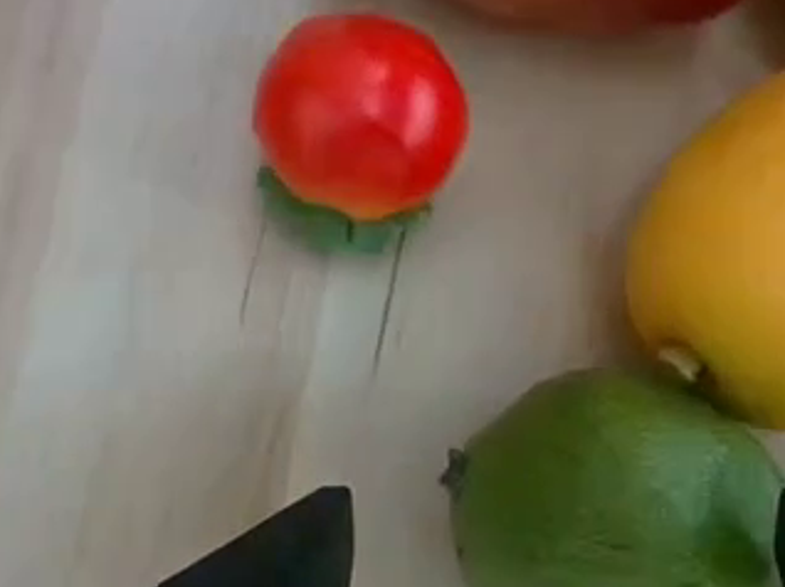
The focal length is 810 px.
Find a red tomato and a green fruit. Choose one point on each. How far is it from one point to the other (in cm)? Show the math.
Red tomato: at (361, 112), depth ~ 11.4 cm
Green fruit: at (615, 487), depth ~ 10.6 cm
Difference across the image ~ 6.3 cm
Depth difference = 11.4 - 10.6 = 0.8 cm
Total distance = sqrt(difference across the image**2 + depth difference**2) = sqrt(6.3**2 + 0.8**2) = 6.4 cm
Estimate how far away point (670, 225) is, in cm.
11.8
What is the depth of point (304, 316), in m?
0.136
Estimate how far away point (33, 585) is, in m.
0.121
